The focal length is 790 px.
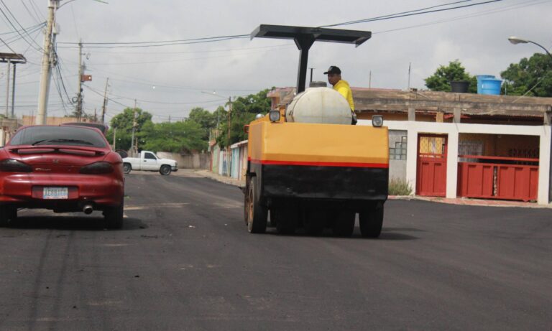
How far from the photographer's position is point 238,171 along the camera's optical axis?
61.2 meters

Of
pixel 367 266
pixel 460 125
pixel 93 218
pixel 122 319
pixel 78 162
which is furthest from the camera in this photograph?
pixel 460 125

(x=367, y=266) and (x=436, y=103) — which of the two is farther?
(x=436, y=103)

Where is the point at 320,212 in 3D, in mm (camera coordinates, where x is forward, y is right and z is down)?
(12078, 688, 726)

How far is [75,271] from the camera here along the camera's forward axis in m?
7.21

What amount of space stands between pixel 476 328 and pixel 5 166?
724 centimetres

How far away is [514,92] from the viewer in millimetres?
70750

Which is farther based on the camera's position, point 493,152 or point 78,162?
point 493,152

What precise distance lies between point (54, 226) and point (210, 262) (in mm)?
4199

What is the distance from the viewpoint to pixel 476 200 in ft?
102

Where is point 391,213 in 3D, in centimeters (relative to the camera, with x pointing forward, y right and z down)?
(2012, 294, 123)

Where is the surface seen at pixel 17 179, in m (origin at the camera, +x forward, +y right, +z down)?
(10.49, -3.44, 0.18)

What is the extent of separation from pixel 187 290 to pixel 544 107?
29581 mm

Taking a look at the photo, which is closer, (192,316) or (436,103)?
(192,316)

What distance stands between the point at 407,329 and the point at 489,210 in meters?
19.6

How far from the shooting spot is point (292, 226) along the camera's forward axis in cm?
1197

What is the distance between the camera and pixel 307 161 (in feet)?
36.4

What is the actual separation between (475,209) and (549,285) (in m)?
17.4

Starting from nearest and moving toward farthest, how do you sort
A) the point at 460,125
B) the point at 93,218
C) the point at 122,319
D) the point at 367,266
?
the point at 122,319, the point at 367,266, the point at 93,218, the point at 460,125

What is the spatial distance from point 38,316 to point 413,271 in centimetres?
414

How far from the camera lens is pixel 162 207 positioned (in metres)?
17.6

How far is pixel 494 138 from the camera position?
116 ft

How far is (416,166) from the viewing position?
105 ft
